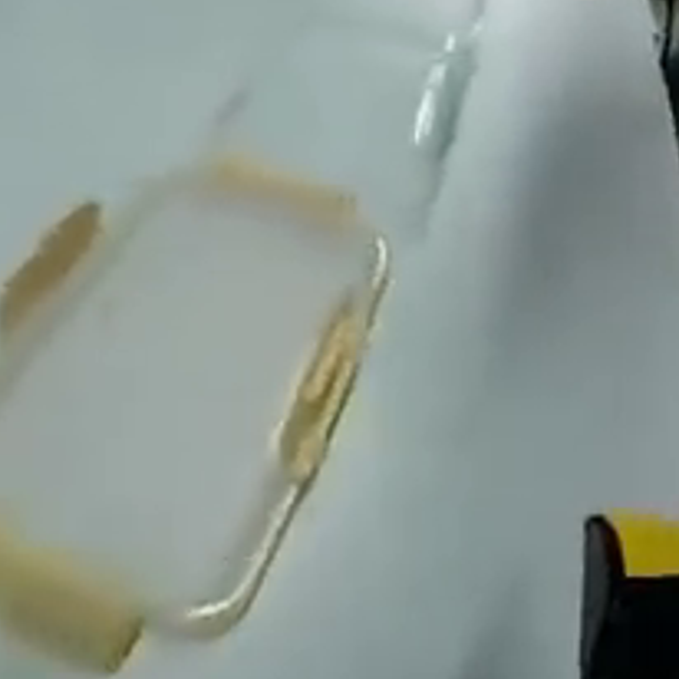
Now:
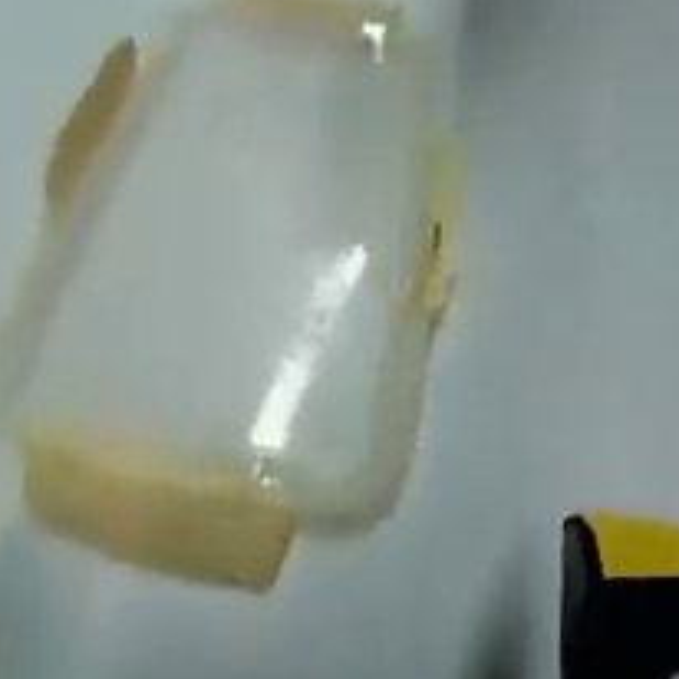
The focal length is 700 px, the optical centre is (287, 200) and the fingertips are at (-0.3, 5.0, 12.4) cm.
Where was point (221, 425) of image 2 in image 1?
[110, 532]
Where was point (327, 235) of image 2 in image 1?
[235, 394]
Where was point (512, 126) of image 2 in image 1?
[450, 314]
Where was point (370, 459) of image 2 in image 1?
[226, 579]
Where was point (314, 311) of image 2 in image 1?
[209, 455]
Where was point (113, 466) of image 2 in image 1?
[16, 549]
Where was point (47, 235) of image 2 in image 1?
out of view
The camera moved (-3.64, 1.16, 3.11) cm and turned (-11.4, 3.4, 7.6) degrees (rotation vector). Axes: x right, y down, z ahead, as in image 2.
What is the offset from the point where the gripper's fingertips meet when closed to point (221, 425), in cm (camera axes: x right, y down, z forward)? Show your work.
In image 1: (110, 532)
Lens distortion: too large to triangulate
Estimated depth ≈ 16.5 cm
Right of the camera ≈ -1.6 cm
Down from the camera ≈ 5.5 cm
From the fingertips = (right, down, depth) − fingertips = (-1.6, 5.5, 16.5) − (-0.3, 5.0, 12.4) = (-1.3, 0.5, 4.1) cm
Between the fingers? no
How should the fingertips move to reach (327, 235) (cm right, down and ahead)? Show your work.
In image 1: (235, 394)
Lens distortion: small
Without the rotation = (235, 394) rotated by (11.4, -3.4, -7.6) degrees = (212, 259)
Shift in x = 212 − 327 = -115 px
Pixels from centre = 212 − 287 = -75 px
Depth = (focal length × move right − pixels from centre × move ahead) / shift = (700 × (-3.64) − (-75) × 3.11) / (-115) = (-2548 − (-233.25)) / (-115) = -2314.75 / (-115) = 20.1 cm
Right of the camera = (x − centre x) × depth / focal length = (327 − 287) × 20.1 / 700 = 1.1 cm
Down from the camera = (y − centre y) × depth / focal length = (235 − 200) × 20.1 / 700 = 1.0 cm
From the fingertips = (right, down, depth) − fingertips = (1.1, 1.0, 20.1) − (-0.3, 5.0, 12.4) = (1.4, -4.0, 7.7) cm
Between the fingers? no
